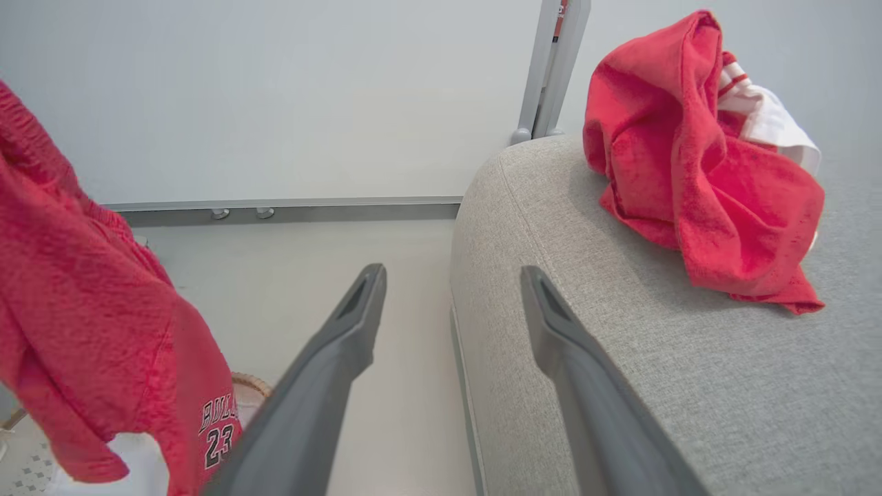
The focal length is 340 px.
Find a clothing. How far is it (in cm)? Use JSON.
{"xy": [678, 188], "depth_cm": 18.7}
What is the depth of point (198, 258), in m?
0.704
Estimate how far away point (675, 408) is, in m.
0.176
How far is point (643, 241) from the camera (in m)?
0.250
